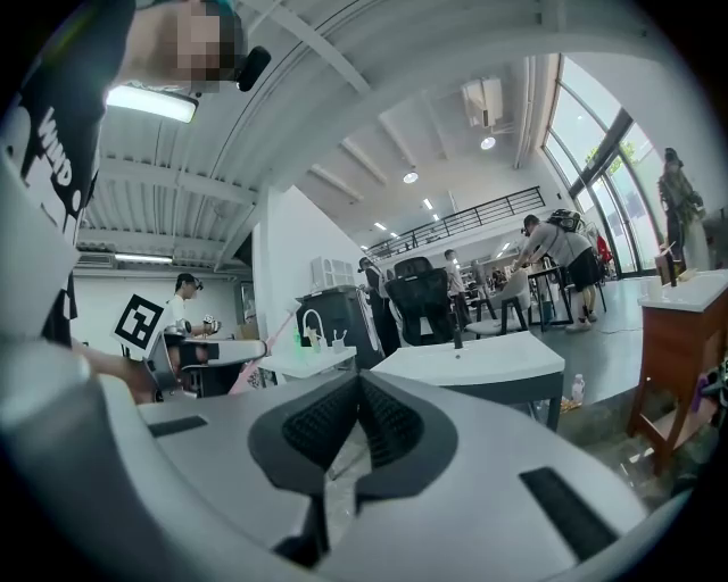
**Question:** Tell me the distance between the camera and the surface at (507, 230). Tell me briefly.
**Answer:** Somewhere near 4.08 m.

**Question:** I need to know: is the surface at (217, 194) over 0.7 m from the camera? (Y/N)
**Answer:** Y

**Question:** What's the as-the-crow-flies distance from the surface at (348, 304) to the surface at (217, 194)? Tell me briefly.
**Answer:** I get 2.06 m.

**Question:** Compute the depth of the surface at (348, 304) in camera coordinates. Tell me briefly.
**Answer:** Approximately 1.69 m.

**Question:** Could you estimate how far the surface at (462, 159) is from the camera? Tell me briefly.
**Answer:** Roughly 4.70 m from the viewpoint.

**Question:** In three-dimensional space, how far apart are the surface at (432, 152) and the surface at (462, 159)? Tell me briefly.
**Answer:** They're about 1.10 m apart.

